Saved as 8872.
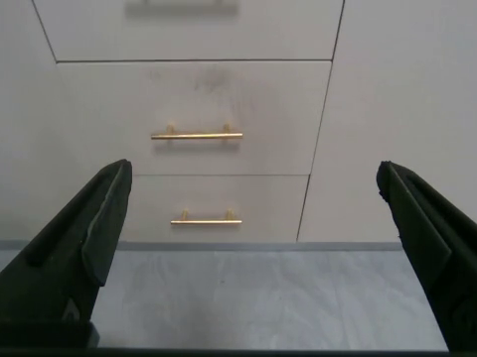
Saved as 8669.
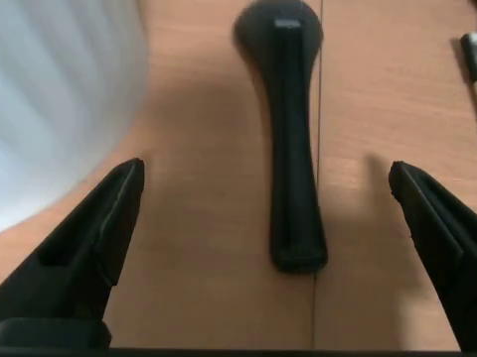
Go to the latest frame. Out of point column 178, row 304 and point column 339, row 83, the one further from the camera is point column 339, row 83.
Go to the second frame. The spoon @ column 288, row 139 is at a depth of 14 cm.
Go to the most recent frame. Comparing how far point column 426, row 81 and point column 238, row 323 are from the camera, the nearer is point column 238, row 323.
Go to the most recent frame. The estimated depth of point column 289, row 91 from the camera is 15 cm.
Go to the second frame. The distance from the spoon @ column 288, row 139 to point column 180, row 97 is 6 cm.
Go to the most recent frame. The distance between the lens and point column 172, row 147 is 15 cm.
